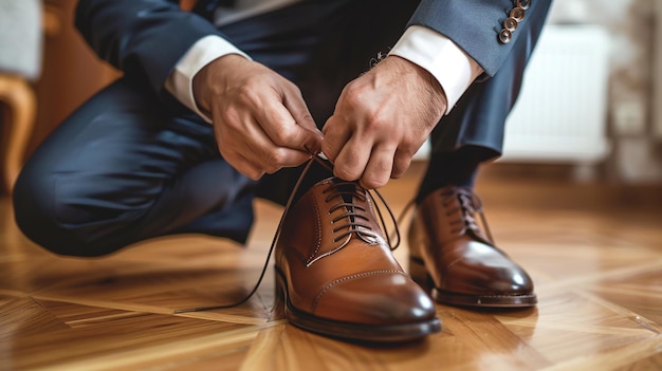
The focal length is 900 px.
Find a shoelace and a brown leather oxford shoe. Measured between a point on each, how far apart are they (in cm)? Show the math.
Shoelace: at (347, 227), depth: about 84.3 cm
Brown leather oxford shoe: at (347, 271), depth: about 79.9 cm
Difference across the image: about 3.7 cm
Depth difference = 84.3 - 79.9 = 4.4 cm
Straight-line distance = sqrt(difference across the image^2 + depth difference^2) = sqrt(3.7^2 + 4.4^2) = 5.7 cm
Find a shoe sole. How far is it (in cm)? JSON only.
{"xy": [352, 328], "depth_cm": 76.2}
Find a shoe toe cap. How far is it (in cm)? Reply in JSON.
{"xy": [375, 299], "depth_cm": 75.6}
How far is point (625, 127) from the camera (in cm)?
256.1
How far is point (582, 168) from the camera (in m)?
2.669
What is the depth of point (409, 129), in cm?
79.4
